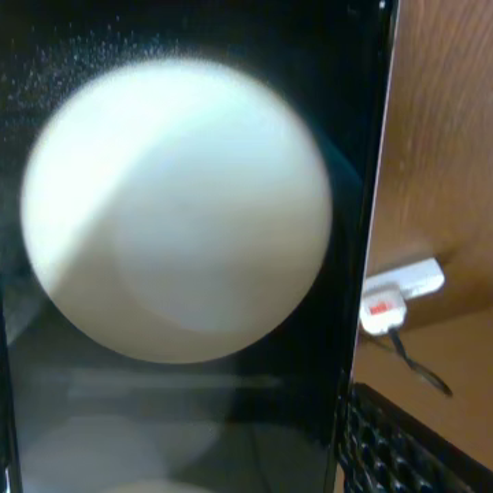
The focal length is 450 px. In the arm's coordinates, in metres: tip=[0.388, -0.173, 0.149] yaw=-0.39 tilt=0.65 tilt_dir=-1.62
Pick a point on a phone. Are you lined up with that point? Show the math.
Phone: at (128, 423)
Spot straight below the gripper: (177, 404)
Offset right in the picture ≈ -0.010 m
Offset up in the picture ≈ -0.001 m
Picture right, in the arm's axes = (cos(yaw), sin(yaw)) = (cos(-0.39), sin(-0.39)) = (0.925, -0.380)
Picture up, in the arm's axes = (-sin(yaw), cos(yaw)) = (0.380, 0.925)
Move = offset right × picture right + offset up × picture up = -0.010 × (0.925, -0.380) + (-0.001) × (0.380, 0.925) = (-0.010, 0.003) m
Goal = tip + move = (0.388, -0.173) + (-0.010, 0.003) = (0.378, -0.170) m
Distance to move = √((-0.010)² + 0.003²) = 0.010 m
Lined up (within 0.02 m)? 0.010 < 0.02, so yes
